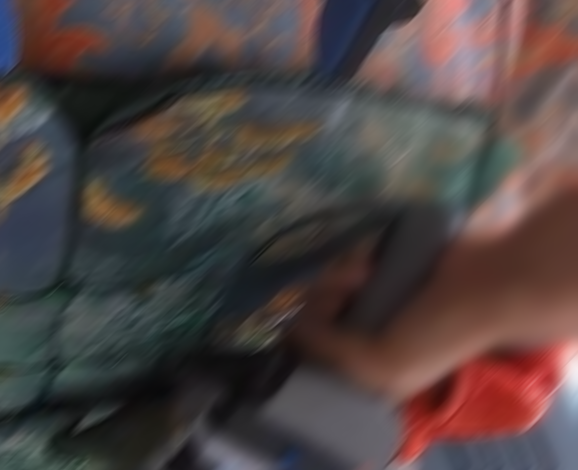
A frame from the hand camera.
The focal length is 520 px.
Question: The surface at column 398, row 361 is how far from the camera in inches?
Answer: 9.5

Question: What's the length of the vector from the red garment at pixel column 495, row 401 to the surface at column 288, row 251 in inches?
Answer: 26.5

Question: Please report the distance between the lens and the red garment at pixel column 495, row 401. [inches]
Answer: 31.2

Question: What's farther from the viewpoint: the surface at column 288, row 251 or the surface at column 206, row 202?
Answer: surface at column 288, row 251

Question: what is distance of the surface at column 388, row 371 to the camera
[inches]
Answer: 9.5

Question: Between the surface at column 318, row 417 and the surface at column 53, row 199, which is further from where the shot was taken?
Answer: surface at column 318, row 417

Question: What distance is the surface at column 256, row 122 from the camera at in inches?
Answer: 7.9

